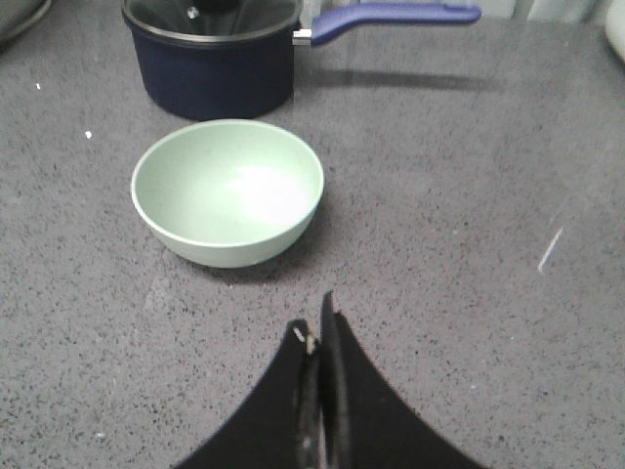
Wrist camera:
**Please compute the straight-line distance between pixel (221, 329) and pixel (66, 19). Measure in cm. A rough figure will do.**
49

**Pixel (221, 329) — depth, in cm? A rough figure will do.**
32

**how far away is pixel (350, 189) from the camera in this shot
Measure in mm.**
419

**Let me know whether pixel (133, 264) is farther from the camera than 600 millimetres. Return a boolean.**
false

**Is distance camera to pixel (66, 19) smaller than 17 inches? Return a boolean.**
false

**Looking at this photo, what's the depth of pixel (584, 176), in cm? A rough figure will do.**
44

